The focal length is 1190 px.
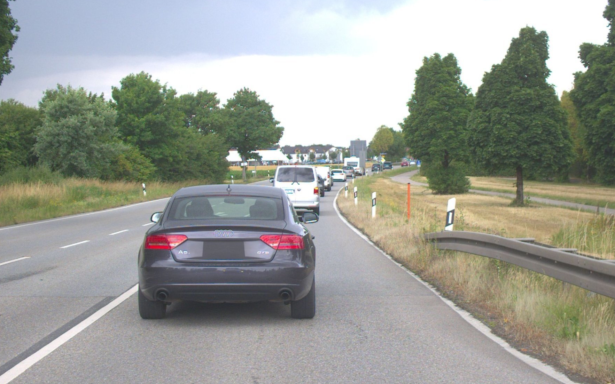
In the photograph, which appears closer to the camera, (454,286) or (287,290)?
(287,290)

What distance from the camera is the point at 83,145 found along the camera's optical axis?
246 ft

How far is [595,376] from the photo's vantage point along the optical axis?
8772 millimetres

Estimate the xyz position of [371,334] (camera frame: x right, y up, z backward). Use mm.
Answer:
(609, -1356, -11438)

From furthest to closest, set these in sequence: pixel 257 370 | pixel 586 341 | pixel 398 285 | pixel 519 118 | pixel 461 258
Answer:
pixel 519 118
pixel 461 258
pixel 398 285
pixel 586 341
pixel 257 370

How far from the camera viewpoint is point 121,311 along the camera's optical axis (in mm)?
13173

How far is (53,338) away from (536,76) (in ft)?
197

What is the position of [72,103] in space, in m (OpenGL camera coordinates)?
(-14.71, 5.51, -74.54)

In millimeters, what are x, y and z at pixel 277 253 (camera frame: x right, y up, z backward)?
(-277, -565, -10984)

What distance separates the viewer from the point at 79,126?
73734 millimetres

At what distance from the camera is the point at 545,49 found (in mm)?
68190

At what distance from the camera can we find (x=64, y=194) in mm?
54615

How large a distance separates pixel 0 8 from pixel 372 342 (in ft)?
91.2

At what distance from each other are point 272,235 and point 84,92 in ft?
214

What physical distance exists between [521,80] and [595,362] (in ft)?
197

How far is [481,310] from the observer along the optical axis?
42.8 feet

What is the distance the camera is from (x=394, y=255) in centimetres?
2283

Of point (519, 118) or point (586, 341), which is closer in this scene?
point (586, 341)

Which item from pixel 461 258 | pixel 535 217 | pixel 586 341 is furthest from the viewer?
pixel 535 217

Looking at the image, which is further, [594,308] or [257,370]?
[594,308]

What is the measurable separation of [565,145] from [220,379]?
60473mm

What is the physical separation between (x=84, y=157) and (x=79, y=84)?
458 cm

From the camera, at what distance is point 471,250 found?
1783 centimetres
